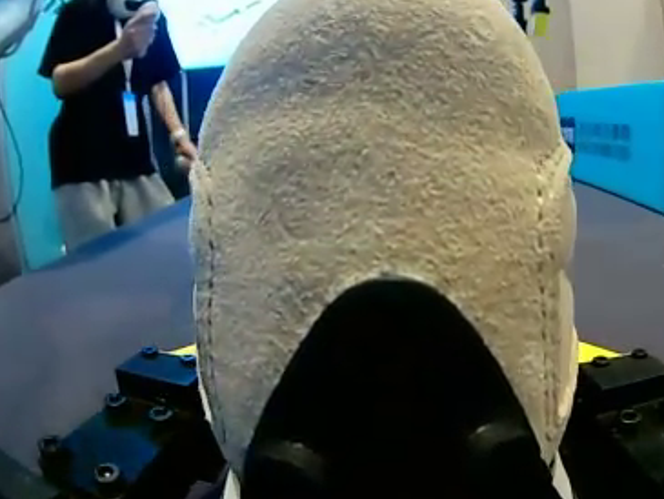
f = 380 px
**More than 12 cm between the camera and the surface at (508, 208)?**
No

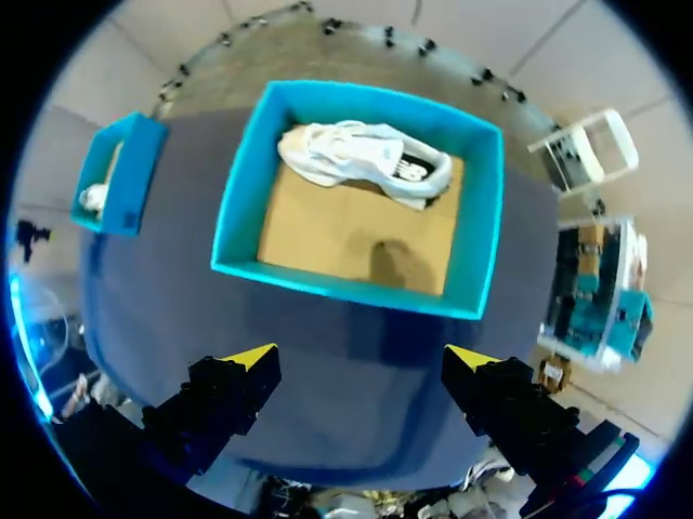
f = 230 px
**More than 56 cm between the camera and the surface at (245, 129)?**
No

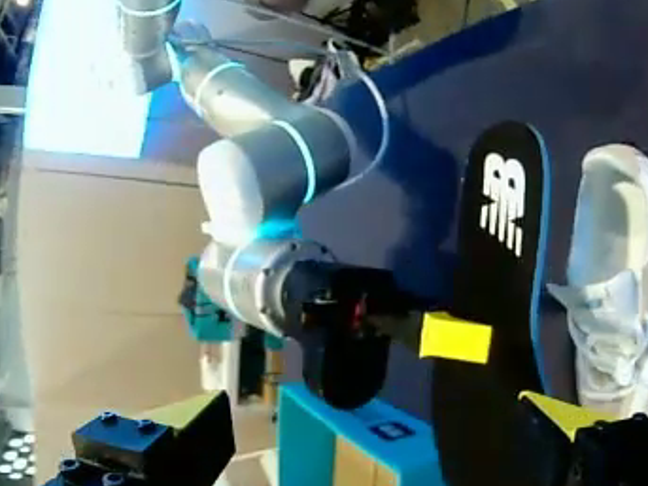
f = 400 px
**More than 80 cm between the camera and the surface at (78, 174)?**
Yes

